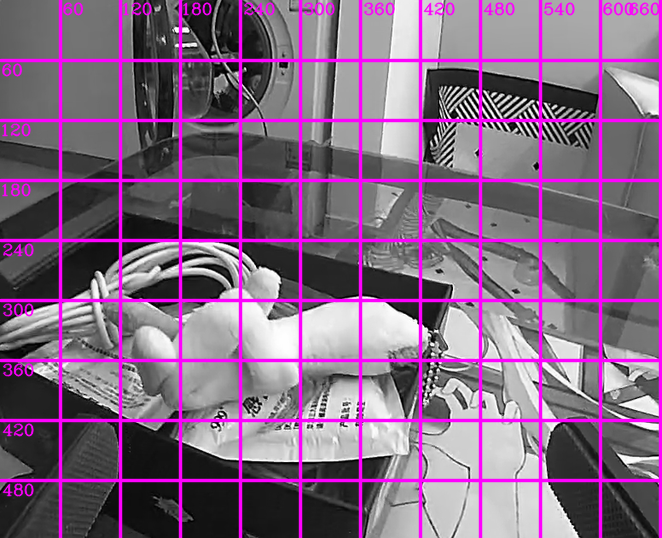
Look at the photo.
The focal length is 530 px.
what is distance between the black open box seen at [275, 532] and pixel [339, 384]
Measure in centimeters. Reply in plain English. Just about 5.0 cm.
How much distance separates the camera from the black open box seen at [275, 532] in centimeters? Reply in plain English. It's roughly 13.9 cm from the lens.
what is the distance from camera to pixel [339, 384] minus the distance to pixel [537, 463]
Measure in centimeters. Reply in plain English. About -6.0 cm.
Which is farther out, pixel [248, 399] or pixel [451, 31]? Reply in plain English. Farther: pixel [451, 31]
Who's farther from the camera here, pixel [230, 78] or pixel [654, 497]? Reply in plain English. My answer is pixel [230, 78].
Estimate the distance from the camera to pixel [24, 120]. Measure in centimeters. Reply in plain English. It's about 173.6 cm away.
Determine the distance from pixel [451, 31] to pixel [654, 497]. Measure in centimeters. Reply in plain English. Best guess: 164.8 cm.
